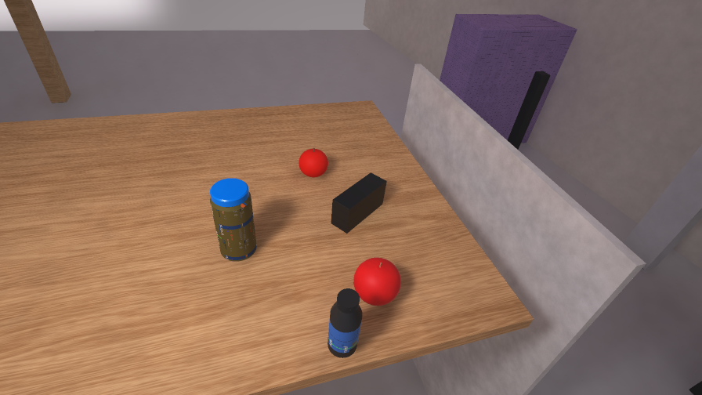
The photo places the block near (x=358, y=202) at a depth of 28.3 in.
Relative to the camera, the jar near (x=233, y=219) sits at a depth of 23.4 in.
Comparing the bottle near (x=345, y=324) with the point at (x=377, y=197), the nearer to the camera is the bottle near (x=345, y=324).
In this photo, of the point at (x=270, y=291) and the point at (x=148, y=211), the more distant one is the point at (x=148, y=211).
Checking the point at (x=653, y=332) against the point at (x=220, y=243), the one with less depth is the point at (x=220, y=243).
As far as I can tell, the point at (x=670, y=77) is 79.4 in from the camera.
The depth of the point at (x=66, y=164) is 32.8 in.
